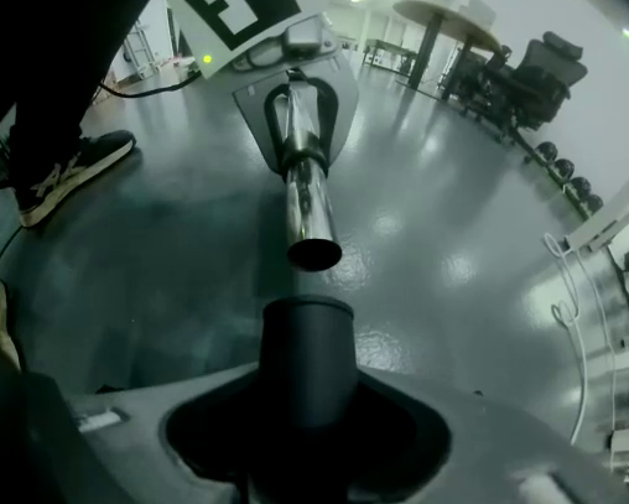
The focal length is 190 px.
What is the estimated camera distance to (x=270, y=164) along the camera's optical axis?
0.194 m

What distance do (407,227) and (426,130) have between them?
464 millimetres

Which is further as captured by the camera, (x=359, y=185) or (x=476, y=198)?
(x=476, y=198)

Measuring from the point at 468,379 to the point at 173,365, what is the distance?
26.5 centimetres

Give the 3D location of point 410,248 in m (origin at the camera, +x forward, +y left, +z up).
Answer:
(0.194, -0.106, 0.005)

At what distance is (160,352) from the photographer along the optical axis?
0.114 meters

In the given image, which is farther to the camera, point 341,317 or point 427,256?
point 427,256

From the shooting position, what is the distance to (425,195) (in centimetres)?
26.1

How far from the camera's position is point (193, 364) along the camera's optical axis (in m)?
0.115

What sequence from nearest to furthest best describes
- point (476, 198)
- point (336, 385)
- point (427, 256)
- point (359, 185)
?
point (336, 385) < point (427, 256) < point (359, 185) < point (476, 198)

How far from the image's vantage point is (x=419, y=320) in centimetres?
15.1

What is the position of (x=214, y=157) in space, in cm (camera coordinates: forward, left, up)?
(25.1, 15.0, 14.6)

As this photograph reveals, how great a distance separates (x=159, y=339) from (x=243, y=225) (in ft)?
0.440

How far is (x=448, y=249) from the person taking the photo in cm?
20.4

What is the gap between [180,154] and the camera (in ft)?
0.833

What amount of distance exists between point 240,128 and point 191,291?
1.060 ft

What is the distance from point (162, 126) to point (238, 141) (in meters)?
0.249

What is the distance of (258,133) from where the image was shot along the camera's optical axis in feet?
0.538

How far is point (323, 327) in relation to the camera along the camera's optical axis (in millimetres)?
85

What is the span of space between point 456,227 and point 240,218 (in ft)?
0.931

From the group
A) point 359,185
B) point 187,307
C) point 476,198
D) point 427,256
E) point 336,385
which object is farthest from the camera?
point 476,198

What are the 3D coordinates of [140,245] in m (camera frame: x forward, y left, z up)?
(0.158, 0.189, 0.011)

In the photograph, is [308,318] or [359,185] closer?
[308,318]
